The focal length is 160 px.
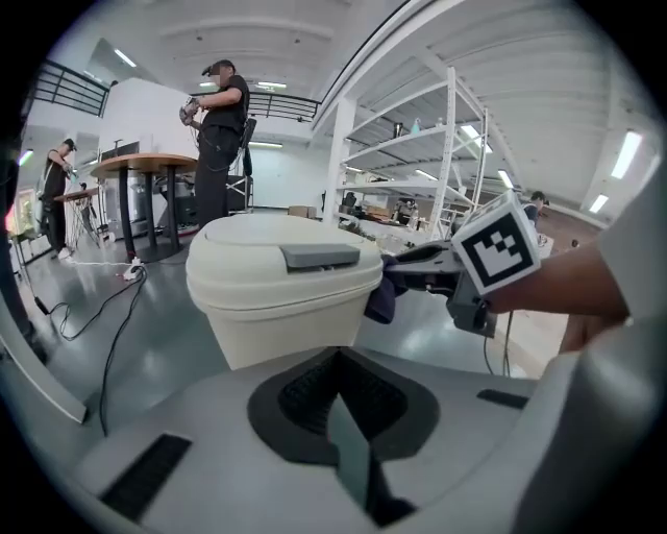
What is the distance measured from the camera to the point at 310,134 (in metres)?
3.717

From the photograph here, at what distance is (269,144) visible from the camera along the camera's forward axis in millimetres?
4058

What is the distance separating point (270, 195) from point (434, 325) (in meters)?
5.885

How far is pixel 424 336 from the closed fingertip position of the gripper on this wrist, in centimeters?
71.2

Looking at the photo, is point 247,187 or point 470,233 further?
point 247,187

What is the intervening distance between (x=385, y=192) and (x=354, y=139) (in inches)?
42.32

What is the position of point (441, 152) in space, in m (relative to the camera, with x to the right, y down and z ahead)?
(1.019, -1.116, 1.143)

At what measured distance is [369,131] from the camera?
1.759 metres

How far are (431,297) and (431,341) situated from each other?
1.444 feet

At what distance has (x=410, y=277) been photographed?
202mm

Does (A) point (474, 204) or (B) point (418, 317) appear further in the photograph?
(A) point (474, 204)

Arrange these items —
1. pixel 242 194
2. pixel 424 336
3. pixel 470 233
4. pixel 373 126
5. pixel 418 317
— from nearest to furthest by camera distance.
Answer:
pixel 470 233 < pixel 424 336 < pixel 418 317 < pixel 373 126 < pixel 242 194

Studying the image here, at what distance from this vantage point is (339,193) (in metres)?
2.511

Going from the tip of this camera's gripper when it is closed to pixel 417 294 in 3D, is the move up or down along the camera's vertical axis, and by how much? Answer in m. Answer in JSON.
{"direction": "down", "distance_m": 0.122}

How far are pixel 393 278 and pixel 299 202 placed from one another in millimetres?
5931

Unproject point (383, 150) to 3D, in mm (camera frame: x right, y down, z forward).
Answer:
(533, -1325, 1489)

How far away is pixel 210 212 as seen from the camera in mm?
945

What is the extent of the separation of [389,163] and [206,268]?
2.467 meters

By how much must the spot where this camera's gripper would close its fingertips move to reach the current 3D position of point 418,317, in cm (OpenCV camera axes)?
(43.2, 20.8, 65.0)

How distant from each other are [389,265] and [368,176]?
198.5 cm

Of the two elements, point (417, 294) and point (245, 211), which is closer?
point (417, 294)

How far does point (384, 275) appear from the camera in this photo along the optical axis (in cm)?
23.4

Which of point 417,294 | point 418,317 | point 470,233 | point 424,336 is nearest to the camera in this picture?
point 470,233

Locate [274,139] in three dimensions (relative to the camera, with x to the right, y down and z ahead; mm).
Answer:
(-1918, -4074, 3953)

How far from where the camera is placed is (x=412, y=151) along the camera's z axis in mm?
1325

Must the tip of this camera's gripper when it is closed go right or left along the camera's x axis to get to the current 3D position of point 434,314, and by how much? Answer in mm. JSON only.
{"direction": "right", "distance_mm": 558}

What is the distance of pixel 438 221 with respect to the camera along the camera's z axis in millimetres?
964
